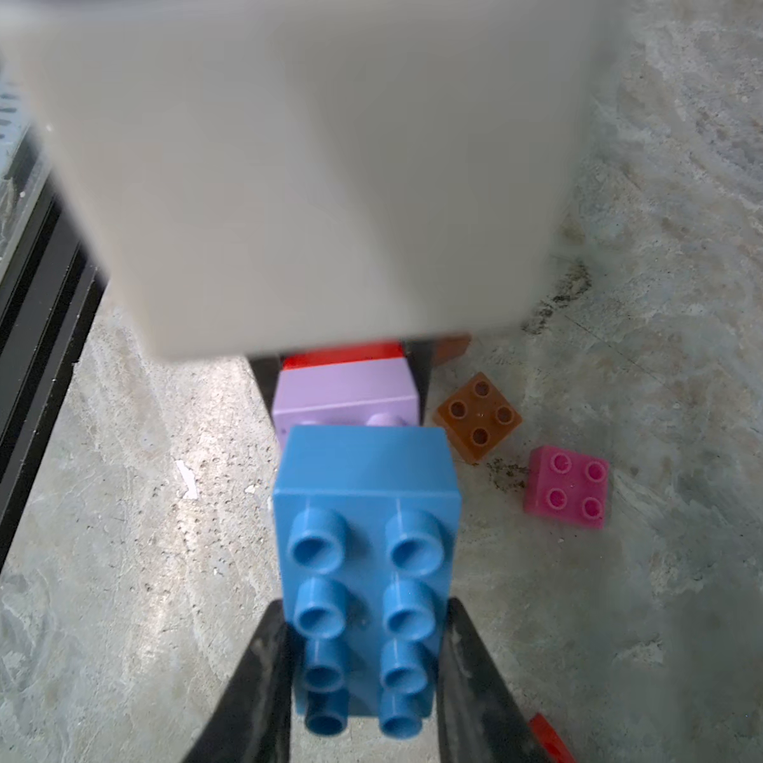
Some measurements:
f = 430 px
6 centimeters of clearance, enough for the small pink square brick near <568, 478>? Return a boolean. true
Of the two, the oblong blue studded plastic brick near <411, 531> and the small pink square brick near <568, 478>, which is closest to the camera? oblong blue studded plastic brick
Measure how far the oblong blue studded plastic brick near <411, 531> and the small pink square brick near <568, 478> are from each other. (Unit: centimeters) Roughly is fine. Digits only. 16
